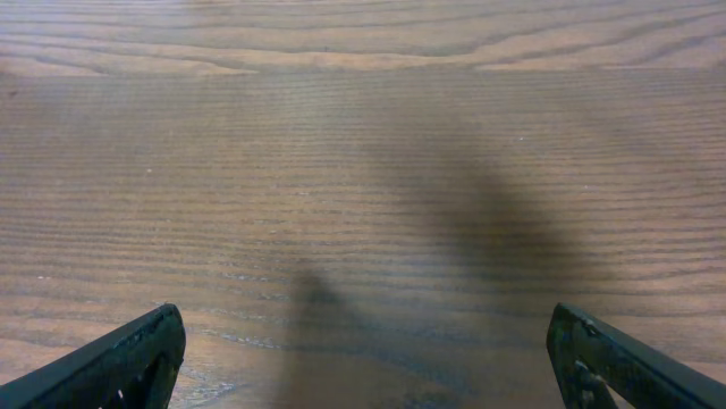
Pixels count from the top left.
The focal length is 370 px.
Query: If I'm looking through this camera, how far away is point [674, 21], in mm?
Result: 242 mm
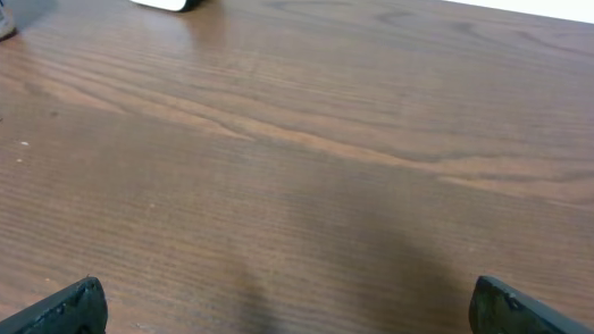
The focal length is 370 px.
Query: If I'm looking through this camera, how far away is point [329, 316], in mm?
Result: 195 mm
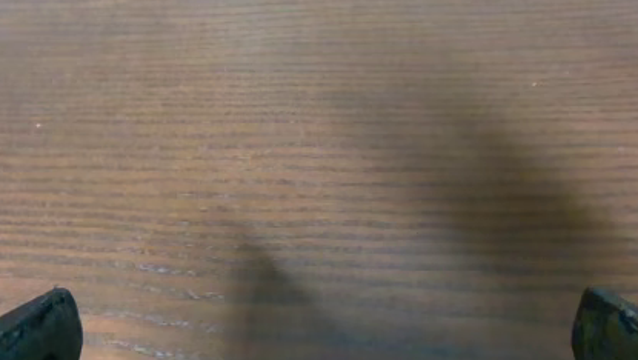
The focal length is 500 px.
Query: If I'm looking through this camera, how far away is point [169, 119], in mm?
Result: 202 mm
